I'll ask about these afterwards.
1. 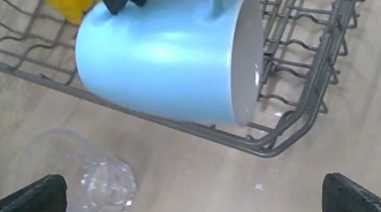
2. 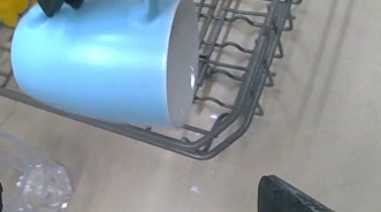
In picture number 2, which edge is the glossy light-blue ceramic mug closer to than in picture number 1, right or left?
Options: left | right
left
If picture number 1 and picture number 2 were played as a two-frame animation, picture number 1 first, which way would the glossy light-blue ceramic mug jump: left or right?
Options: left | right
left
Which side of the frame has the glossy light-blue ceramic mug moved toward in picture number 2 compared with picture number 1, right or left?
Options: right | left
left
